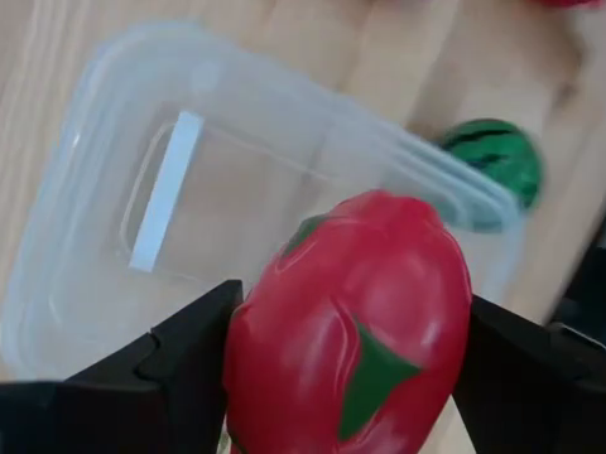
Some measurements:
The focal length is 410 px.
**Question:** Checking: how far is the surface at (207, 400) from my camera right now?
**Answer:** 0.077 m

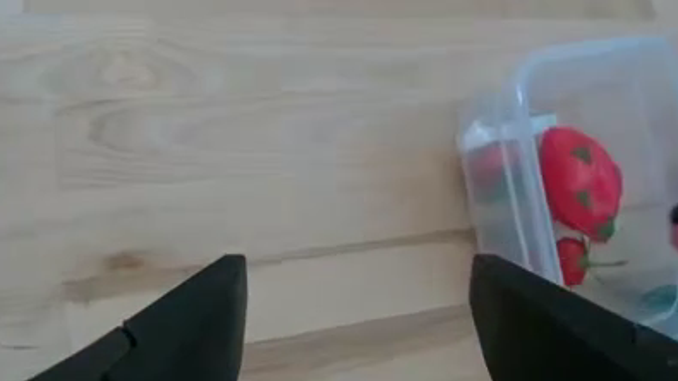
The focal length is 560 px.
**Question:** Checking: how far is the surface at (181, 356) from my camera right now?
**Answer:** 0.068 m

